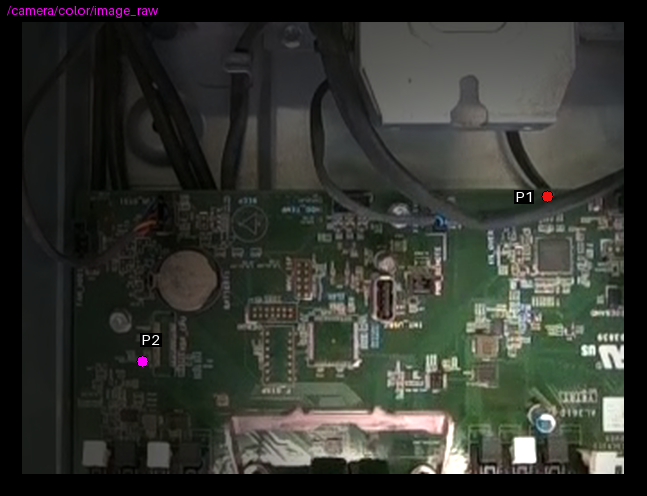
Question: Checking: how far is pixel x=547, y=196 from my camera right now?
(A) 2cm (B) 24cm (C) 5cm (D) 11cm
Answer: B

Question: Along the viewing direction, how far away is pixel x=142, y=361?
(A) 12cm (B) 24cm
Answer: B

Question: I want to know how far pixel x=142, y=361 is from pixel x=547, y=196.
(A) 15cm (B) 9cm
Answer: A

